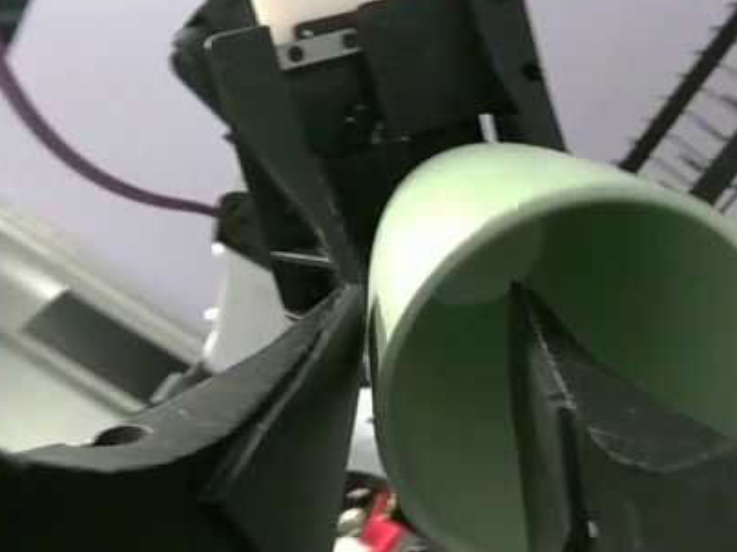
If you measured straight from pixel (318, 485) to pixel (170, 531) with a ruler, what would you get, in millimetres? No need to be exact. approx. 52mm
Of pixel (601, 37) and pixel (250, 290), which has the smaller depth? pixel (250, 290)
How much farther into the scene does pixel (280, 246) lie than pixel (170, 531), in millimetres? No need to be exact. approx. 202mm
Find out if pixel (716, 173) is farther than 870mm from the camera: nope
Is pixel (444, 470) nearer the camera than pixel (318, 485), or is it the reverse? pixel (318, 485)
